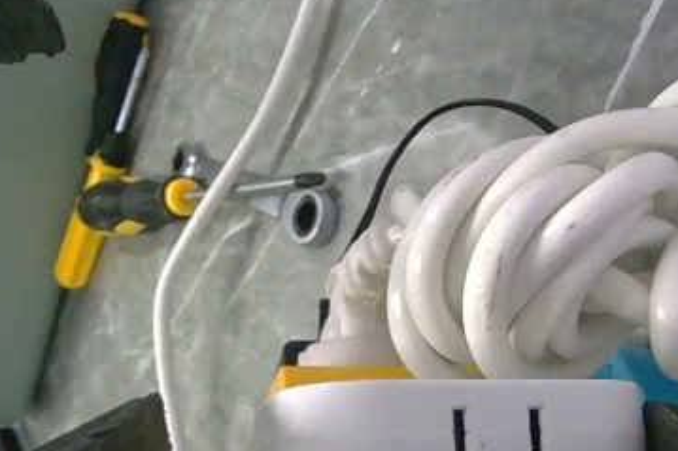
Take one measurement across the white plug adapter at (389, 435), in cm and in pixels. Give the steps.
True size ~ 6.2 cm
Edges: (253, 440), (642, 427)
Size in pixels = sqrt((642 - 253)**2 + (440 - 427)**2) = 389 px
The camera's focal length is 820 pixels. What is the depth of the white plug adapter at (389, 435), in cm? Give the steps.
Depth = focal length * true size / size in pixels = 820 * 6.2 / 389 = 13.1 cm
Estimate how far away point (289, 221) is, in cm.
31.7
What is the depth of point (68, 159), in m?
0.463
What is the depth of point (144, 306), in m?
0.422
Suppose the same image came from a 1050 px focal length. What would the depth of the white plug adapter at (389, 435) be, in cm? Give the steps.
Depth = focal length * true size / size in pixels = 1050 * 6.2 / 389 = 16.7 cm
